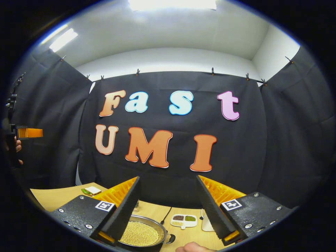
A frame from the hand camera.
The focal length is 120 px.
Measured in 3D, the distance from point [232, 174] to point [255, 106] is 560 millimetres.
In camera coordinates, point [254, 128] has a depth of 589 millimetres.
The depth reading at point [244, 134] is 593 millimetres.
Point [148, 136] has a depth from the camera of 703 millimetres.
